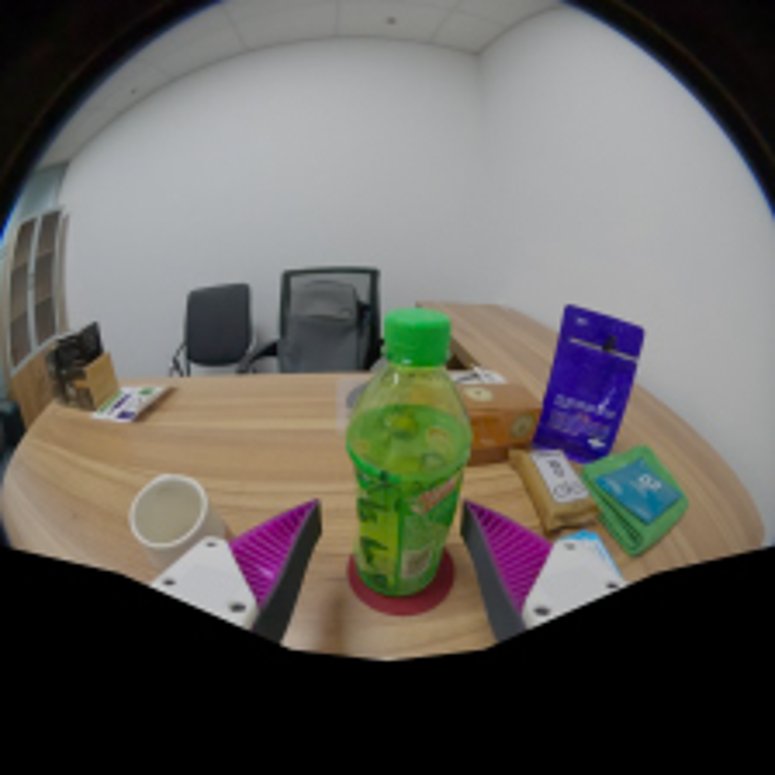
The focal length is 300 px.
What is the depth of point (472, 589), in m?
0.194
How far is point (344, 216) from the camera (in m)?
1.358
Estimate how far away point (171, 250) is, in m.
1.247
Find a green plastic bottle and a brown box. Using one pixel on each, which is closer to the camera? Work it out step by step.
Green plastic bottle: pixel (409, 430), depth ≈ 12.2 cm
Brown box: pixel (503, 416), depth ≈ 31.5 cm
Compare the depths: 12.2 < 31.5
Closer to the camera: green plastic bottle
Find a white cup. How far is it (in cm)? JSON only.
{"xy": [171, 513], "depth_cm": 18.6}
